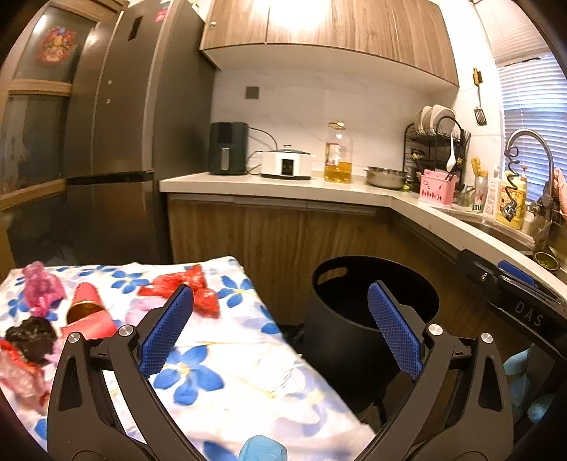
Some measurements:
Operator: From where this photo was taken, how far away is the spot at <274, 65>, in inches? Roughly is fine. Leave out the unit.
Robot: 44
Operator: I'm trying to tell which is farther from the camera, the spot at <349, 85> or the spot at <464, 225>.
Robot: spot at <349, 85>
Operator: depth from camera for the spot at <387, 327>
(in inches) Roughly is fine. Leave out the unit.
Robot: 3
